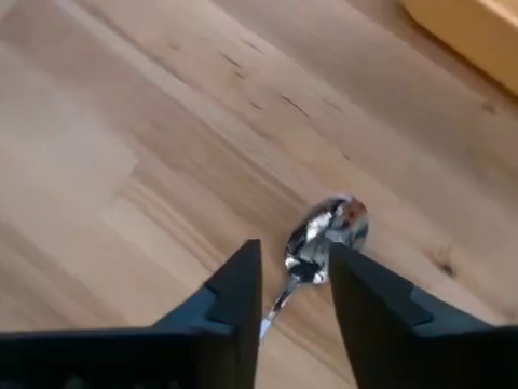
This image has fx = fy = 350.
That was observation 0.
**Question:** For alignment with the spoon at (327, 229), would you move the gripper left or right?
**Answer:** Right

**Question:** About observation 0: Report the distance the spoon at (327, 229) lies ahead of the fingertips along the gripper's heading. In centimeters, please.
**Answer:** Approximately 5.6 centimeters

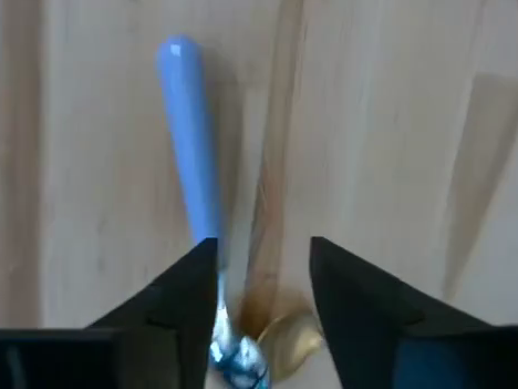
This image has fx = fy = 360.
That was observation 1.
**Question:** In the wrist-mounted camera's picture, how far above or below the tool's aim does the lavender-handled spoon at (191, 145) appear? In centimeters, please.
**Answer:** Up 2.7 centimeters

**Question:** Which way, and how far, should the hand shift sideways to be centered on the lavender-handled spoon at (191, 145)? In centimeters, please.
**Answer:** Left 2.6 centimeters

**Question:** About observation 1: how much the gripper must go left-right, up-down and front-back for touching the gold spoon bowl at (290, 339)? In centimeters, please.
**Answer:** Right 1.6 centimeters, down 6.8 centimeters, forward 3.9 centimeters

